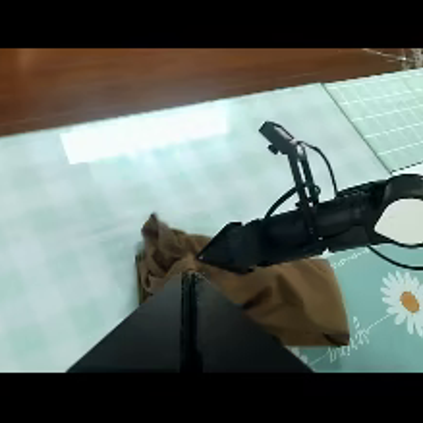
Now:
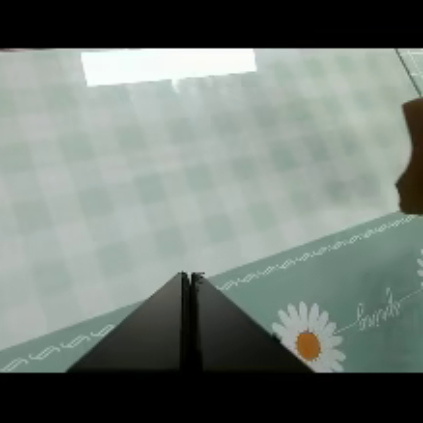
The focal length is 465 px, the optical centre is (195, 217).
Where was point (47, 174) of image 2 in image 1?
[20, 248]
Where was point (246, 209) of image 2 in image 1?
hidden
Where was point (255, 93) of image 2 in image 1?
[208, 154]
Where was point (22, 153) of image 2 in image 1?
out of view
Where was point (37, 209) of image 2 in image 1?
[13, 280]
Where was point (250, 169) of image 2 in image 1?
[209, 221]
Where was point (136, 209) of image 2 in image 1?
[105, 270]
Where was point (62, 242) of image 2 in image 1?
[38, 308]
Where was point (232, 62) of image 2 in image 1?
[184, 130]
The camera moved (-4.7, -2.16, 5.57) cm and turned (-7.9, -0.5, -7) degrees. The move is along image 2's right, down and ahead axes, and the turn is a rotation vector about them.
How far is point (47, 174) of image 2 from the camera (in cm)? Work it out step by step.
In image 1: (20, 248)
Lens distortion: small
With the camera's turn undone = (20, 248) rotated by (7.9, 0.5, 7) degrees = (25, 163)
Disparity in x = 25 − 47 = -22 px
Pixels from centre = 25 − 195 = -170 px
Depth = (focal length × move right − pixels from centre × move ahead) / disparity = (465 × (-4.7) − (-170) × 5.57) / (-22) = (-2185.5 − (-946.9)) / (-22) = -1238.6 / (-22) = 56.3 cm
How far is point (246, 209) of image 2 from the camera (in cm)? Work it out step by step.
In image 1: hidden, so can't triangulate
Estimated depth ≈ 66.6 cm
